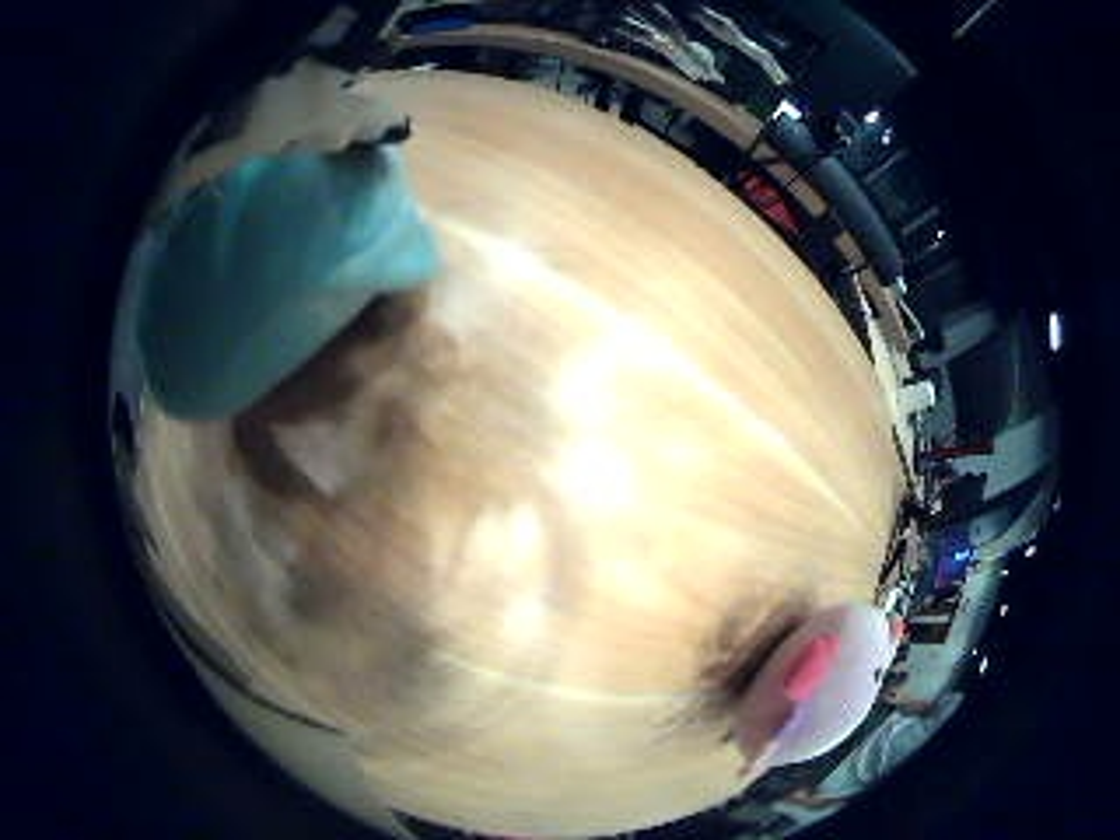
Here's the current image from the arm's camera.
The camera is 10.0 cm above the work surface.
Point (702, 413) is 0.0 cm above the work surface.
